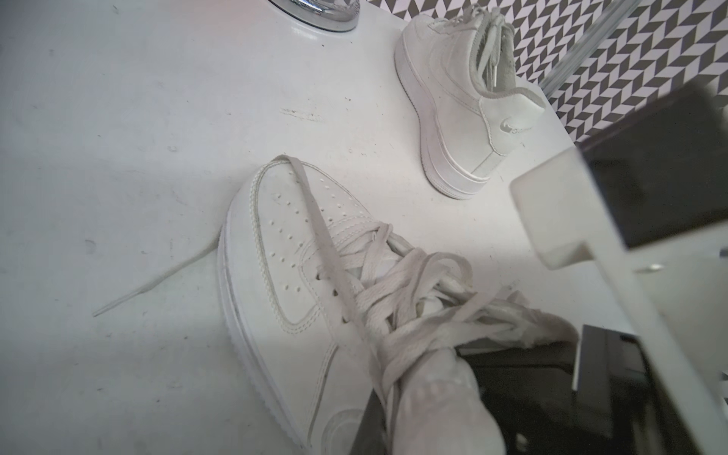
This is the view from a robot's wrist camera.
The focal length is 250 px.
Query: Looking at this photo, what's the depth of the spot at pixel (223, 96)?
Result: Around 0.23 metres.
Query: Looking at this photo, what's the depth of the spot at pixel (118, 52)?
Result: Around 0.20 metres.
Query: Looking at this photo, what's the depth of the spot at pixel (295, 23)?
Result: Around 0.33 metres.
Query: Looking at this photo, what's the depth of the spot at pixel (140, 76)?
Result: Around 0.20 metres.
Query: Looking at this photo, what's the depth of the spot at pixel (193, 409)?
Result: Around 0.14 metres.
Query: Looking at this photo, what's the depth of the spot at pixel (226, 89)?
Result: Around 0.23 metres.
